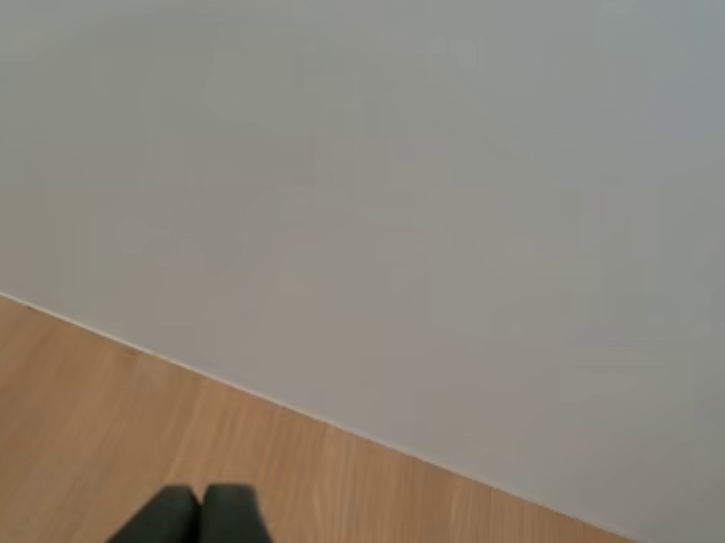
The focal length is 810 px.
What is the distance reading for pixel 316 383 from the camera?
488 millimetres

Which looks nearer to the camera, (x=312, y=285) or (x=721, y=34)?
(x=721, y=34)

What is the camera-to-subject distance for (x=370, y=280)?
44.8 centimetres

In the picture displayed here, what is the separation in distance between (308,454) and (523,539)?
137mm

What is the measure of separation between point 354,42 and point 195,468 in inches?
9.29

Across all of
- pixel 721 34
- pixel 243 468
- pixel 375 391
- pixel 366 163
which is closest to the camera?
pixel 721 34

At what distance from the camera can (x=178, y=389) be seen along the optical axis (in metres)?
0.48

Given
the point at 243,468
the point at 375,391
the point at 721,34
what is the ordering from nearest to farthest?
the point at 721,34 → the point at 243,468 → the point at 375,391

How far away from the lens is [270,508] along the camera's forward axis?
0.43 meters

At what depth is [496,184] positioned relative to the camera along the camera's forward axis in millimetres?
412

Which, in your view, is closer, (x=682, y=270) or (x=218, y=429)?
(x=682, y=270)

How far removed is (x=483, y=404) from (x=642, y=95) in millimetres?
194

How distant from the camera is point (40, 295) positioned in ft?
1.59

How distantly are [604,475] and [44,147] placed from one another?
1.237 feet

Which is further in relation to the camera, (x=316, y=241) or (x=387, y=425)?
(x=387, y=425)

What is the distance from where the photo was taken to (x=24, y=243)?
0.47m

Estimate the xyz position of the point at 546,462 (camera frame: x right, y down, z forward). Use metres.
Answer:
(0.110, 0.116, 0.495)

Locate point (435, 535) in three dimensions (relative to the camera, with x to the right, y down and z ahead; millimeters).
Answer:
(41, 150, 457)

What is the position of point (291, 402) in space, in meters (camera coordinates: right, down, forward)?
(-0.045, 0.081, 0.498)

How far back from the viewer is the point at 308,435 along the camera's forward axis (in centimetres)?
48.6

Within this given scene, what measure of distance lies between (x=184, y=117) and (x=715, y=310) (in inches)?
11.48

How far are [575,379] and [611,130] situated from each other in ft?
0.48

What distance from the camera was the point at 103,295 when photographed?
47.8cm
